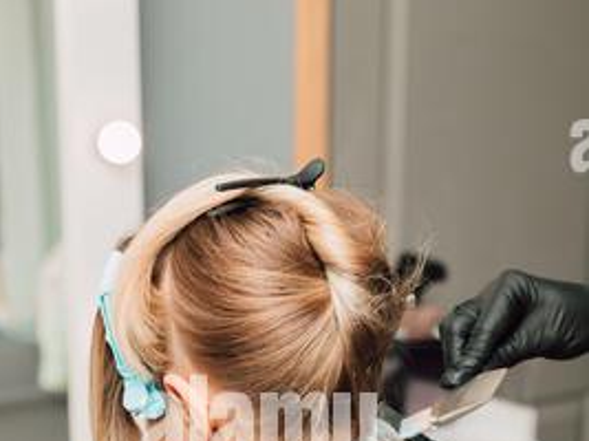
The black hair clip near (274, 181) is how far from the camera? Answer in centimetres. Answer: 123.9 centimetres
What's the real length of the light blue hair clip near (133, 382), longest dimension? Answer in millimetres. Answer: 117 millimetres
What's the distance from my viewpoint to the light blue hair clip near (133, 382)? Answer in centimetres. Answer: 126.1 centimetres
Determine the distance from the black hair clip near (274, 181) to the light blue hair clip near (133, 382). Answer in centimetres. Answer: 17.2 centimetres
